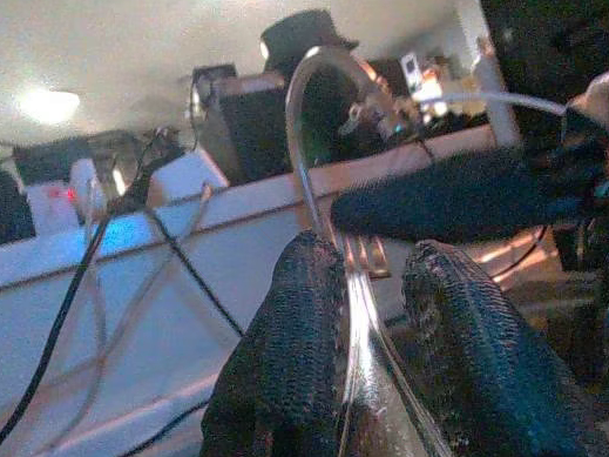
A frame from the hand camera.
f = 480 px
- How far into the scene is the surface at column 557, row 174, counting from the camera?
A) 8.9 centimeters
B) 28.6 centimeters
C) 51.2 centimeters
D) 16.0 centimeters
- D) 16.0 centimeters
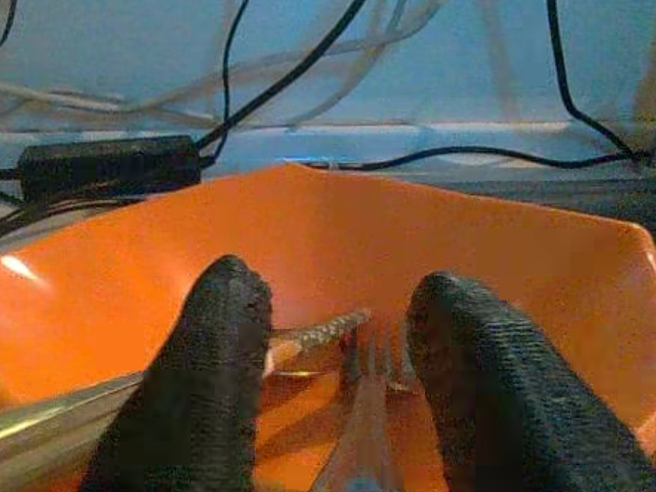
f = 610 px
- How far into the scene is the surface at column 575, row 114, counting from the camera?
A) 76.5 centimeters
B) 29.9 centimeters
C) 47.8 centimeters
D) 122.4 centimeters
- C) 47.8 centimeters
